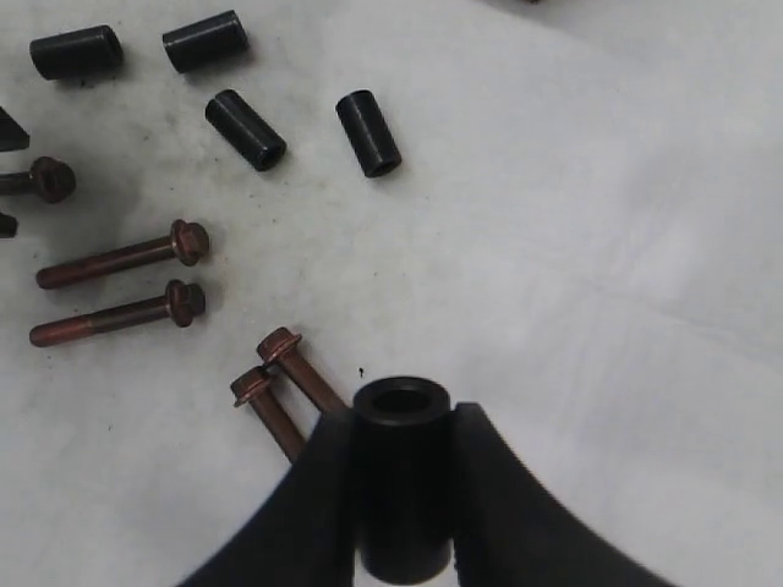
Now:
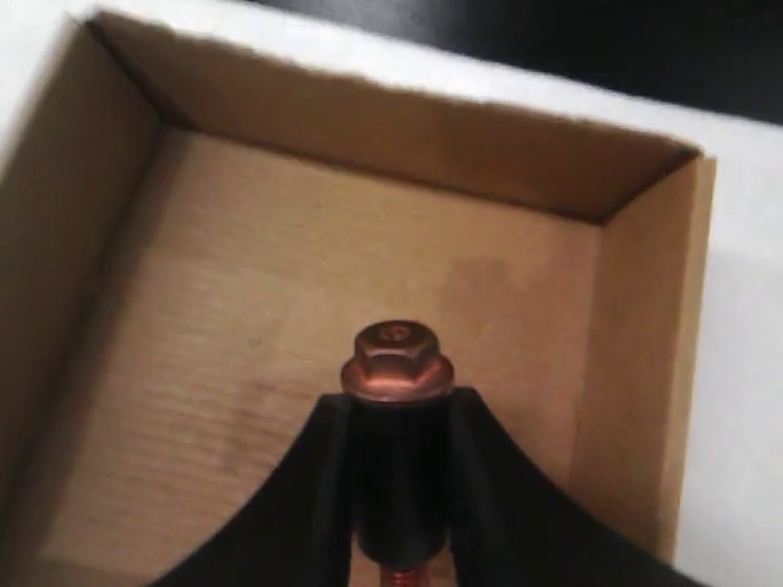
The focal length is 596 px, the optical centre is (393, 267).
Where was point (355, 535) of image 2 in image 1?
on the gripper
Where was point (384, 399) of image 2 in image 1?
moved
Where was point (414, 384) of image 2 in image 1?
moved
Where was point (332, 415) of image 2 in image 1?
on the gripper
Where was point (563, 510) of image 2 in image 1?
on the gripper
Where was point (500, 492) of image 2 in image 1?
on the gripper
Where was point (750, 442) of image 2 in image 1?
out of view
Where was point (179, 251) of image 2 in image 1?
out of view
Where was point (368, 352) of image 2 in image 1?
moved
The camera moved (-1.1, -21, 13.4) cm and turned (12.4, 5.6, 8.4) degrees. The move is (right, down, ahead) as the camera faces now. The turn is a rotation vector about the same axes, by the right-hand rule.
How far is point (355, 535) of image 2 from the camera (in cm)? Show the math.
Same point in image 1: it moves with the camera, so can't triangulate
Estimated depth ≈ 11.5 cm
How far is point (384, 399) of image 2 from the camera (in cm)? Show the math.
Same point in image 1: it moved, so can't triangulate
Estimated depth ≈ 10.3 cm
